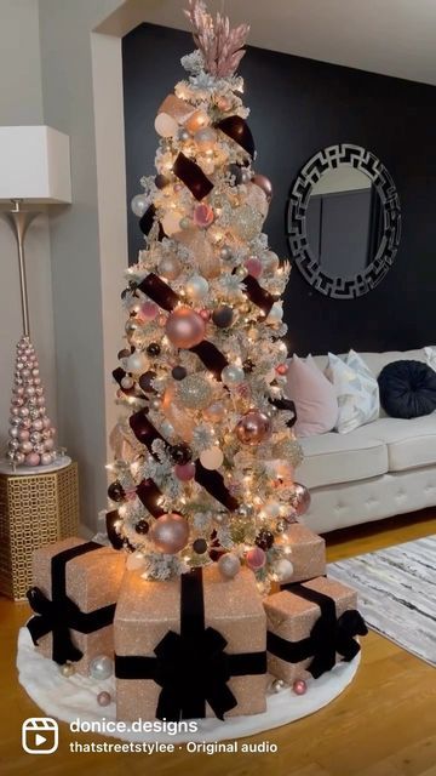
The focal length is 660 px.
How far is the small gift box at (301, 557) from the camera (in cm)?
232.0
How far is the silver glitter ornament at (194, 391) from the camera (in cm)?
200.0
